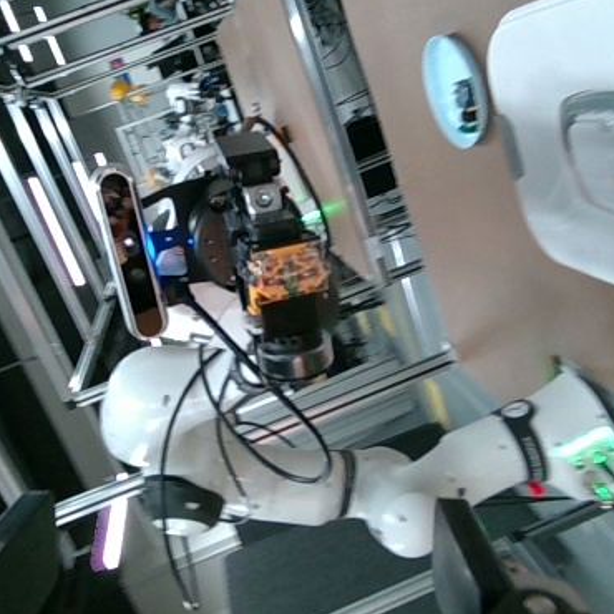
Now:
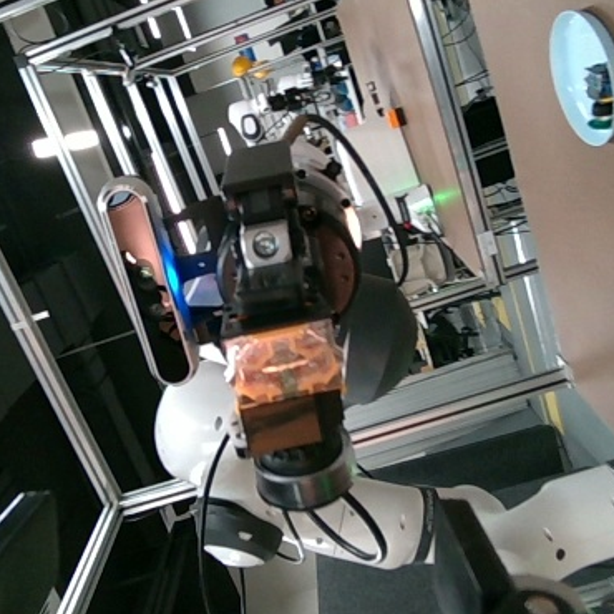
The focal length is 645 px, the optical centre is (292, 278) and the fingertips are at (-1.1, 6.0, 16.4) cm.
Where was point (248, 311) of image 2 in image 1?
[261, 237]
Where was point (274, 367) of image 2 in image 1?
[282, 274]
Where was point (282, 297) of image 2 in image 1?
[286, 228]
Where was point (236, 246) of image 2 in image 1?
[239, 201]
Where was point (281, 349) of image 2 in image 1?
[288, 261]
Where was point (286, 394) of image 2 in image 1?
[290, 294]
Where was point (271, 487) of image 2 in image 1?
[274, 366]
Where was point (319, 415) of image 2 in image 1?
[310, 311]
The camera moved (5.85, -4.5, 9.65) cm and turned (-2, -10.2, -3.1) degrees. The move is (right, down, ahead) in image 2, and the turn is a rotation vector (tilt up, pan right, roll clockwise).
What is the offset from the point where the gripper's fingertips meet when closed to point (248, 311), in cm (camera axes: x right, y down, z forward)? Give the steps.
In image 1: (261, 237)
Lens distortion: small
Without the rotation = (261, 237) rotated by (2, 10.2, 3.1) degrees = (379, 215)
Shift in x = 379 - 248 = 131 px
Pixels from centre = 379 - 292 = 87 px
Depth = (focal length * move right - pixels from centre * move ahead) / shift = (645 * 5.85 - 87 * 9.65) / 131 = (3773.25 - 839.55) / 131 = 2933.7 / 131 = 22.4 cm
Right of the camera = (x - centre x) * depth / focal length = (248 - 292) * 22.4 / 645 = -1.5 cm
Down from the camera = (y - centre y) * depth / focal length = (311 - 278) * 22.4 / 645 = 1.1 cm
From the fingertips = (right, down, depth) - fingertips = (-1.5, 1.1, 22.4) - (-1.1, 6.0, 16.4) = (-0.4, -4.9, 6.0) cm
Between the fingers? no
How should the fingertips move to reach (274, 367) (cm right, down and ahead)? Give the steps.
In image 1: (282, 274)
Lens distortion: small
Without the rotation = (282, 274) rotated by (2, 10.2, 3.1) degrees = (399, 254)
Shift in x = 399 - 274 = 125 px
Pixels from centre = 399 - 292 = 107 px
Depth = (focal length * move right - pixels from centre * move ahead) / shift = (645 * 5.85 - 107 * 9.65) / 125 = (3773.25 - 1032.55) / 125 = 2740.7 / 125 = 21.9 cm
Right of the camera = (x - centre x) * depth / focal length = (274 - 292) * 21.9 / 645 = -0.6 cm
Down from the camera = (y - centre y) * depth / focal length = (367 - 278) * 21.9 / 645 = 3.0 cm
From the fingertips = (right, down, depth) - fingertips = (-0.6, 3.0, 21.9) - (-1.1, 6.0, 16.4) = (0.5, -3.0, 5.5) cm
Between the fingers? no
